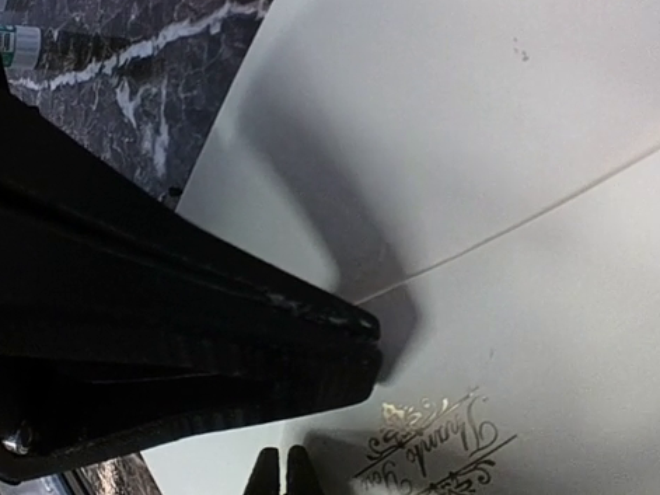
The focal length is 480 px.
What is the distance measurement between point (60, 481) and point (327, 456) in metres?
0.27

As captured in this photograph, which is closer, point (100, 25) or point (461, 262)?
point (461, 262)

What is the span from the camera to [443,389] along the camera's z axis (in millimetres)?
73

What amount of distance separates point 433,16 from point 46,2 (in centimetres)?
22.7

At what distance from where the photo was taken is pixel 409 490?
79 millimetres

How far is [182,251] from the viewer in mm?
63

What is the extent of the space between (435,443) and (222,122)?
8.0cm

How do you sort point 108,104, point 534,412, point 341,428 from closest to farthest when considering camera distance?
point 534,412, point 341,428, point 108,104

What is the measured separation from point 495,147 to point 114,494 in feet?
0.72

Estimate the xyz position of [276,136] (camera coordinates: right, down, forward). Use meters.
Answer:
(-0.010, -0.022, 0.093)

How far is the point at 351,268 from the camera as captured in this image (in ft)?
0.27

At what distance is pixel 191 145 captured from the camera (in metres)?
0.12

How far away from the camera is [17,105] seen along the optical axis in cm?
6.4

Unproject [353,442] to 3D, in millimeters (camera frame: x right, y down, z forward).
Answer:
(5, 37, 86)

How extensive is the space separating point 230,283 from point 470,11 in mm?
53

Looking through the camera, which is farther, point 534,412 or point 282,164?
point 282,164

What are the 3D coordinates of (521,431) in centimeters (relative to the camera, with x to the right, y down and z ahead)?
(2.9, 2.7, 6.5)

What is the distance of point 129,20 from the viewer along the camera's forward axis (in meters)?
0.13

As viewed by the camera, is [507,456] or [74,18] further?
[74,18]

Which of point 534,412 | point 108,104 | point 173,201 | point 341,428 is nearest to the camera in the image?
point 534,412

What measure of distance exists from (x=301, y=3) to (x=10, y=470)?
0.351ft

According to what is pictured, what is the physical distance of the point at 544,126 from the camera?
5.9 centimetres

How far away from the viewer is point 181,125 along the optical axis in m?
0.12
